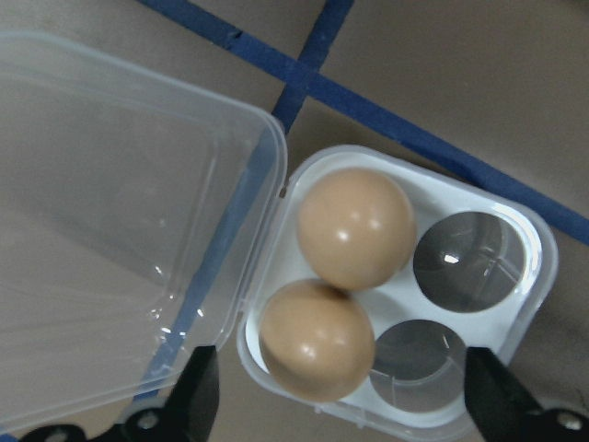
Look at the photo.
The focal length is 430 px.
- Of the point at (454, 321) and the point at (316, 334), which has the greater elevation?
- The point at (316, 334) is higher.
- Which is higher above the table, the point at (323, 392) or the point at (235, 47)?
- It's the point at (323, 392).
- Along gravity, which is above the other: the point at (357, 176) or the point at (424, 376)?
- It's the point at (357, 176).
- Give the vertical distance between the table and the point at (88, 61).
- Its height is 0.0 centimeters.
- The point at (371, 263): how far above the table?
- It's 5.4 centimeters up.
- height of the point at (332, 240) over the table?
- Its height is 5.4 centimeters.
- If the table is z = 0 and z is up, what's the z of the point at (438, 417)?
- It's 2.9 centimeters up.
